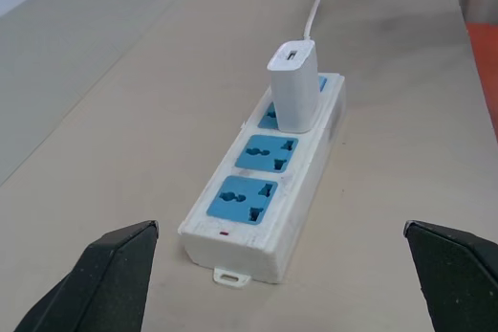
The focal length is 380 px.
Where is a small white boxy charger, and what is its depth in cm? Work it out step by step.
Position in the image: (292, 66)
Edges: (289, 42), (298, 132)
Apparent span = √((298 - 289)² + (132 - 42)²) = 90 px
True span ≈ 5.5 cm
Distance = focal length · true span / apparent span = 380 · 5.5 / 90 = 23.2 cm
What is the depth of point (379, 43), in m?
0.371
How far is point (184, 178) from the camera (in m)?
0.286
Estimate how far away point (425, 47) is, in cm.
35.2
